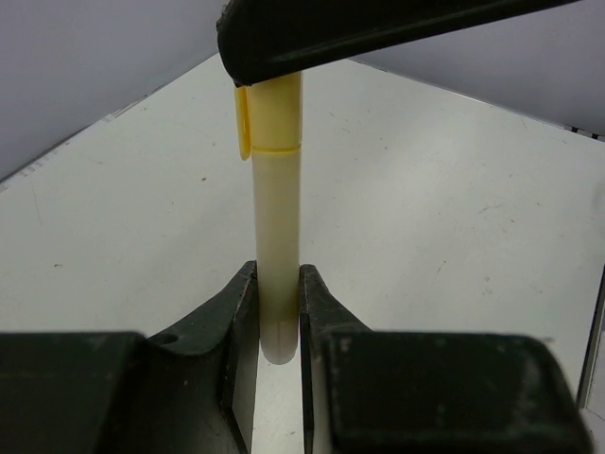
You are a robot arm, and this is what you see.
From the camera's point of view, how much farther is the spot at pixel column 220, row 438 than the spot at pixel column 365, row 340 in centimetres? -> 2.9
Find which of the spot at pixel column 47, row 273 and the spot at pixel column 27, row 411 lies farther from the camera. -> spot at pixel column 47, row 273
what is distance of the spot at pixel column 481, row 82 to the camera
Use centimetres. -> 64.4
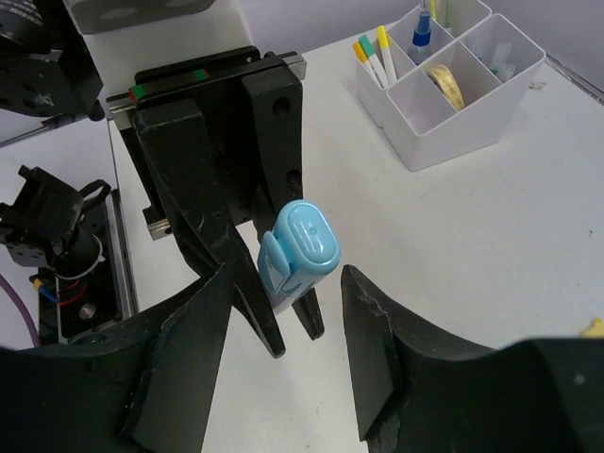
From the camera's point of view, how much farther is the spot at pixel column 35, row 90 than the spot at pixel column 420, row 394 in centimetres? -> 14.4
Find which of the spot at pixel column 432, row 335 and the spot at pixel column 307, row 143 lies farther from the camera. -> spot at pixel column 307, row 143
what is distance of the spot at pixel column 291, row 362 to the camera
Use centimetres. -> 39.3
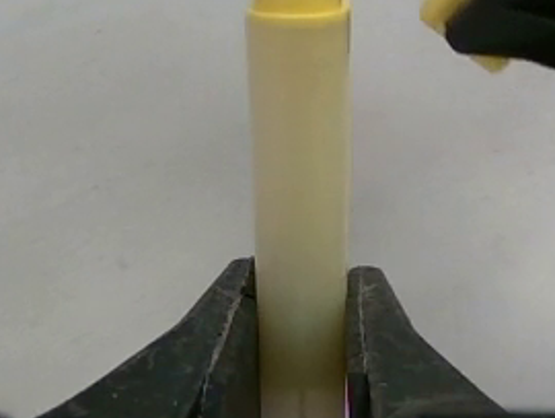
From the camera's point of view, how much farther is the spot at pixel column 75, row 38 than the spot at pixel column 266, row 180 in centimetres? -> 31.6
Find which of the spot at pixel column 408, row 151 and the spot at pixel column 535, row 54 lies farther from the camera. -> spot at pixel column 408, row 151
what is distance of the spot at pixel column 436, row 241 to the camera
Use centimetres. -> 41.5
